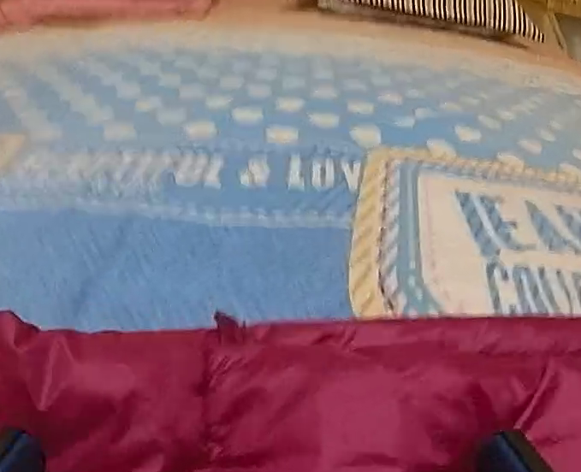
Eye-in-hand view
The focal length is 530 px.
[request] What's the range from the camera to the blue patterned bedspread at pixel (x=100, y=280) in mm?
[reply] 263 mm.
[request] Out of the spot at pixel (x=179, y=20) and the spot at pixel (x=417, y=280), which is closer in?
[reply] The spot at pixel (x=417, y=280).
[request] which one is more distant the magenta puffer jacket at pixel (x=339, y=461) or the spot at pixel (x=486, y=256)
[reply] The spot at pixel (x=486, y=256).
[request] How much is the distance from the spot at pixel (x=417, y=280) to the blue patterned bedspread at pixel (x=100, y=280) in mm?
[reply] 171 mm.
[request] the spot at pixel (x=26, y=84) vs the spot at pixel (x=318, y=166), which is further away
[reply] The spot at pixel (x=26, y=84).
